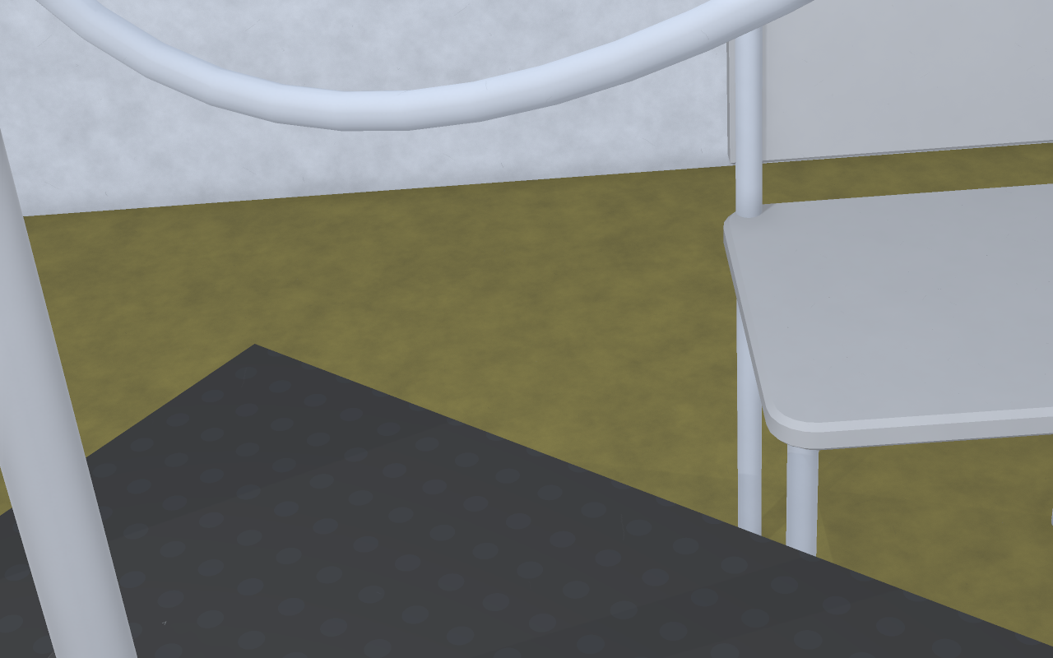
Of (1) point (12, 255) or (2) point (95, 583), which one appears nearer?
(1) point (12, 255)

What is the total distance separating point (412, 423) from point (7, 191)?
35.9cm

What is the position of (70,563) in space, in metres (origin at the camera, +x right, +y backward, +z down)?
(-0.155, -0.583, 0.080)

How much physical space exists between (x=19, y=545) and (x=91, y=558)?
0.722 ft

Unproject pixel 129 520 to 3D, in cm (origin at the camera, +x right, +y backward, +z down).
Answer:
(-18.5, -80.0, 8.9)

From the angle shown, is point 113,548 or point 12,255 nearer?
point 12,255

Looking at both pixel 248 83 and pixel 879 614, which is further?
pixel 879 614

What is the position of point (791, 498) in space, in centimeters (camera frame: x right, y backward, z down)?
(24.1, -155.7, 15.5)

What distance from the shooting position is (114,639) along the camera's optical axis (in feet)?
1.99

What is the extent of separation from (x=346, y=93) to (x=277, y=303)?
2.23m

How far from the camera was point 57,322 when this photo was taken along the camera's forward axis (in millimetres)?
2651

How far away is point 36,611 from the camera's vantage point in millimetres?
749

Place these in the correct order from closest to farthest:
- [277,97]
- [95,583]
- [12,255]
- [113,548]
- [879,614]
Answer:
[277,97] → [12,255] → [95,583] → [879,614] → [113,548]

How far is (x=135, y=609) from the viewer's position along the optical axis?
0.75m

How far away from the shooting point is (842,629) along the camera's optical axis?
70.3 centimetres

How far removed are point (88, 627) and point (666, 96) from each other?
2.35 metres

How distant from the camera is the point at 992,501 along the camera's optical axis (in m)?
2.12

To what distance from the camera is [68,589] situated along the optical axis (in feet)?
1.93

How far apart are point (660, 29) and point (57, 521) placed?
286 mm

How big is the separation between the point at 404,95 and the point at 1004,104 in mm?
1445

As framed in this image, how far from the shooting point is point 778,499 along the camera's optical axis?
7.063 ft

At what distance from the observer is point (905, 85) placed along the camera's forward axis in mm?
1763

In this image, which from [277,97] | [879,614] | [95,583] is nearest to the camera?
[277,97]
